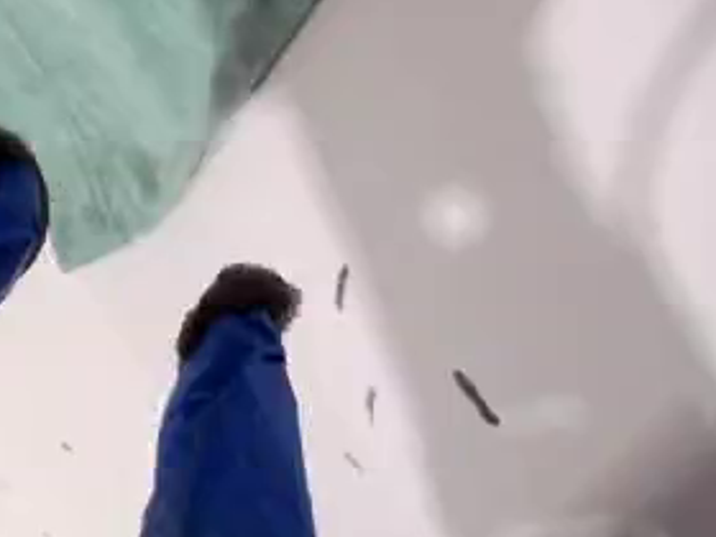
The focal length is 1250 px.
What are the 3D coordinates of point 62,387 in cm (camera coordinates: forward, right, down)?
(31.7, -7.6, 3.0)

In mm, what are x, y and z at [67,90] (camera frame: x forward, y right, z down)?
(289, -67, -41)

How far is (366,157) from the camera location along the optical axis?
0.903 ft

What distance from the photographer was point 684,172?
10.20 inches

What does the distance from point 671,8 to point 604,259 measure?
0.164ft

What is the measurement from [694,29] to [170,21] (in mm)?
106

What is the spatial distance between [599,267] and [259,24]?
3.42 inches

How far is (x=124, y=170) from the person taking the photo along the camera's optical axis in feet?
0.955

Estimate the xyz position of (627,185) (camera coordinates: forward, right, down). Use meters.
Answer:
(0.263, 0.053, -0.016)

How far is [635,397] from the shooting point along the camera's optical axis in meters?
0.276

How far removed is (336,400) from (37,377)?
0.081 metres

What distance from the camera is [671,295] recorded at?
0.877 feet

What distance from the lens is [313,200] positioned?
28.2 cm

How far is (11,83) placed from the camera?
11.49 inches

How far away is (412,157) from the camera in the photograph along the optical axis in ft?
0.893

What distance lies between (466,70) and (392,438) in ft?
0.283

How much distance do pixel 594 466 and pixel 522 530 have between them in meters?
0.024

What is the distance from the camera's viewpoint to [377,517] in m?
0.303
